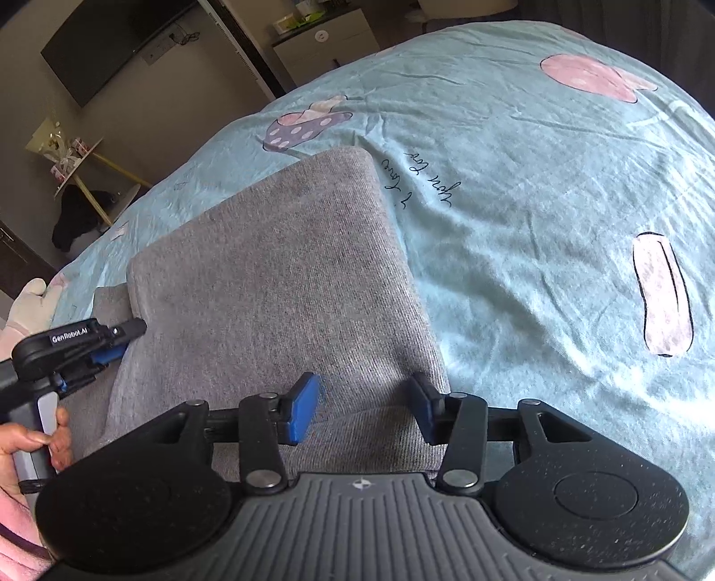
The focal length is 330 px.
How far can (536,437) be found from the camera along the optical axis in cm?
6.8

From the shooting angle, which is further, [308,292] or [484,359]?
[308,292]

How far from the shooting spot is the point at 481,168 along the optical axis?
0.760 feet

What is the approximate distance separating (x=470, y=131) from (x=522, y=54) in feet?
0.661

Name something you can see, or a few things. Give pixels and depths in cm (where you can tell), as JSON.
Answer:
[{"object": "light blue bed sheet", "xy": [536, 201], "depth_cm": 19.5}, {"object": "white cabinet", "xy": [321, 40], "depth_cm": 103.2}, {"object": "wall television", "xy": [103, 40]}, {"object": "small side table", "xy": [87, 193], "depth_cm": 131.7}]

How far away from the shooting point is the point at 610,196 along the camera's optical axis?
0.171m

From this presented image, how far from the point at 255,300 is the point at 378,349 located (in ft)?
0.312

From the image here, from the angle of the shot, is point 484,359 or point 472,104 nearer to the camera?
point 484,359

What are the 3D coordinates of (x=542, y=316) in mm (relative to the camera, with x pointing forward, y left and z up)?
(157, -94, -7)

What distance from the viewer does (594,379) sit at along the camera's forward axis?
0.416 ft

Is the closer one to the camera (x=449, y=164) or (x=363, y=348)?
(x=363, y=348)

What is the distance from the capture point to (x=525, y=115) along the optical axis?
0.241 m

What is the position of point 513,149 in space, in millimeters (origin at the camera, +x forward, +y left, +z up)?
(227, -121, 123)

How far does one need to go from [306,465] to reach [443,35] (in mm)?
609

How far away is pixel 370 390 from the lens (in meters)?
0.158

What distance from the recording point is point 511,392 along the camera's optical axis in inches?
5.75

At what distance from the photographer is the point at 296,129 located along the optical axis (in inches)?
15.73
